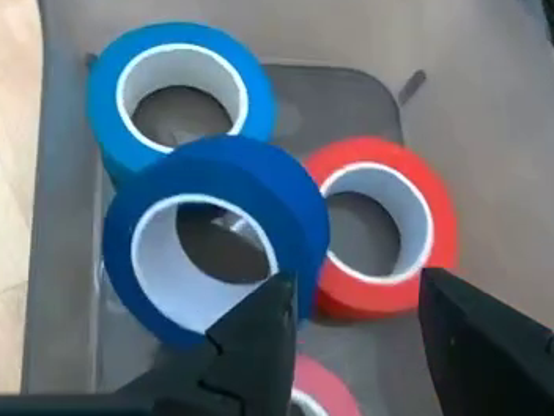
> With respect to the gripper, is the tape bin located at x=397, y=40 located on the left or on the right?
Easy: right.
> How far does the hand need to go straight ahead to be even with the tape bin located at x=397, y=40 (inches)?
About 5.9 inches, forward only.
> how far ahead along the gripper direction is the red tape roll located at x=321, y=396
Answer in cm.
Something like 2.5 centimetres.
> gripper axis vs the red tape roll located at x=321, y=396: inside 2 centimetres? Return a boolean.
False
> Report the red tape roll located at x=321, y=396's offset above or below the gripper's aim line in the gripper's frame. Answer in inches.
It's 2.0 inches down in the gripper's frame.
